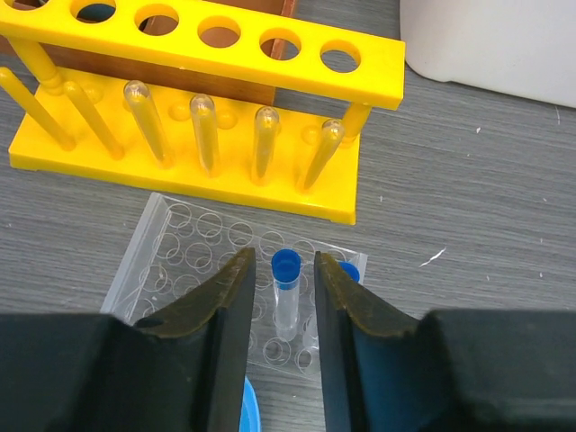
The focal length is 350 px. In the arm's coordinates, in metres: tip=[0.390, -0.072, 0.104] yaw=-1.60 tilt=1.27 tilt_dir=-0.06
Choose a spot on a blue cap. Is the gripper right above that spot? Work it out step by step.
Blue cap: at (284, 260)
Spot straight below the gripper: (282, 257)
Gap right in the picture ~ 0.000 m
Gap up in the picture ~ -0.002 m
Picture right, in the arm's axes = (cos(yaw), sin(yaw)) = (cos(-1.60), sin(-1.60)) = (-0.029, -1.000)
Picture up, in the arm's axes = (-sin(yaw), cos(yaw)) = (1.000, -0.029)
Move = gap right * picture right + gap up * picture up = 0.000 * (-0.029, -1.000) + (-0.002) * (1.000, -0.029) = (-0.002, 0.000) m
Target = tip + move = (0.390, -0.072) + (-0.002, 0.000) = (0.388, -0.072) m
Distance to move = sqrt((-0.002)**2 + 0.000**2) = 0.002 m
Lined up (within 0.02 m)? 0.002 < 0.02, so yes
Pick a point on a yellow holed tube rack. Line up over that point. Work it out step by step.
Yellow holed tube rack: at (81, 130)
Spot straight below the gripper: (282, 257)
Gap right in the picture ~ -0.129 m
Gap up in the picture ~ 0.098 m
Picture right, in the arm's axes = (cos(yaw), sin(yaw)) = (cos(-1.60), sin(-1.60)) = (-0.029, -1.000)
Picture up, in the arm's axes = (-sin(yaw), cos(yaw)) = (1.000, -0.029)
Move = gap right * picture right + gap up * picture up = -0.129 * (-0.029, -1.000) + 0.098 * (1.000, -0.029) = (0.102, 0.126) m
Target = tip + move = (0.390, -0.072) + (0.102, 0.126) = (0.492, 0.054) m
Distance to move = sqrt(0.102**2 + 0.126**2) = 0.162 m
Lined up before the move (within 0.02 m)? 0.162 >= 0.02, so no
